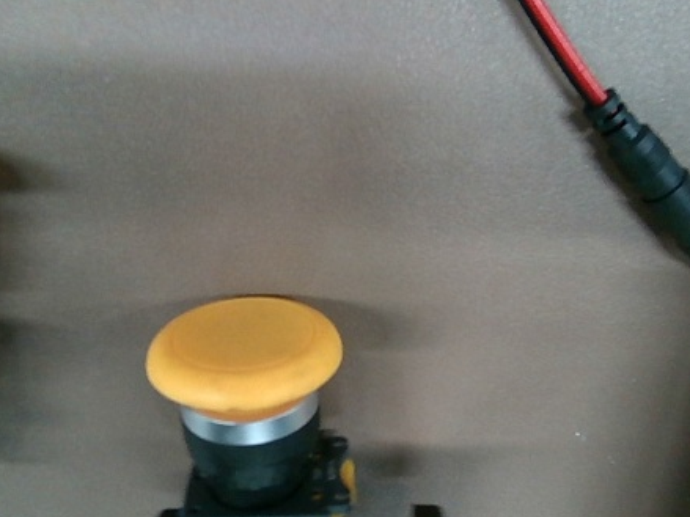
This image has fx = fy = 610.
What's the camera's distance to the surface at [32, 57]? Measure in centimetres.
I'd estimate 12.1cm.
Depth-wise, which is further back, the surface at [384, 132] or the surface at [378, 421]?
The more distant is the surface at [378, 421].
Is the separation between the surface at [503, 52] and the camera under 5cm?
nope
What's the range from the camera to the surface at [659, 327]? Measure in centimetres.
Somewhere near 14.4cm.
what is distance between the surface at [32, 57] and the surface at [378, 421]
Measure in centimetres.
The distance is about 10.9cm.
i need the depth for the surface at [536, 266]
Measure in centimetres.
Maybe 13.8cm.
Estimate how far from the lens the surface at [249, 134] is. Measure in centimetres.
Looks like 12.7cm.
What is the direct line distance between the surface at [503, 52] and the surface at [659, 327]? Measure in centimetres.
Approximately 7.5cm.
